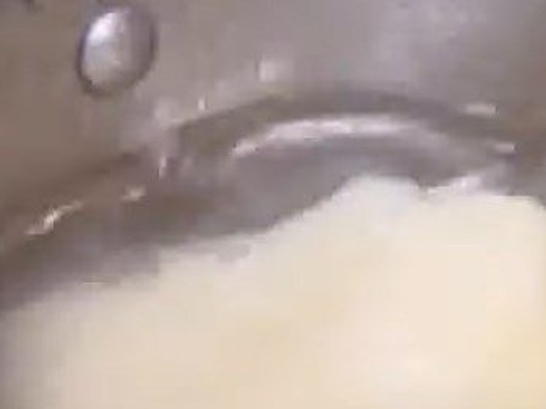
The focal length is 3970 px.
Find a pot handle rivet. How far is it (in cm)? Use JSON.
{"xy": [115, 49], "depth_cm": 58.6}
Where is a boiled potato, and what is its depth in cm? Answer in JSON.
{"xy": [310, 353], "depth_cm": 56.3}
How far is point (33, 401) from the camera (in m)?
0.564
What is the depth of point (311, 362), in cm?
56.3
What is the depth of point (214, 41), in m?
0.598
